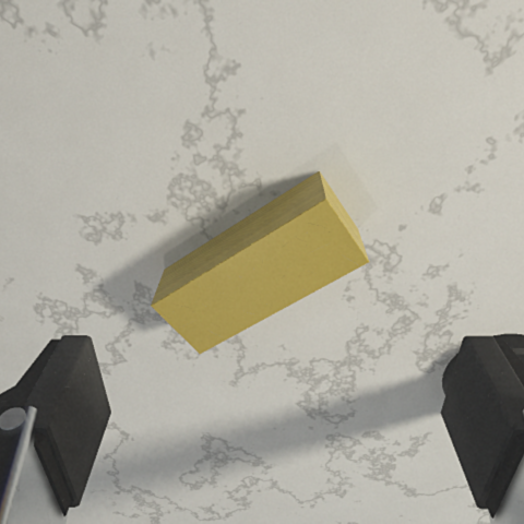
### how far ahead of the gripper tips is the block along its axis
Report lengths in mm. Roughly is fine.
About 157 mm along the axis.

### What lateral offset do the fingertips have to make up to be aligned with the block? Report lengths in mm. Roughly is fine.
6 mm left, more or less.

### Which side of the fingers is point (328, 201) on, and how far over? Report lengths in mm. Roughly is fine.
From here, 32 mm right.

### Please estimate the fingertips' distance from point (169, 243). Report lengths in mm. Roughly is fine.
Approximately 230 mm.

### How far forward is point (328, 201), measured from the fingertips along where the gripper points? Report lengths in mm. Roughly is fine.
About 158 mm along the axis.

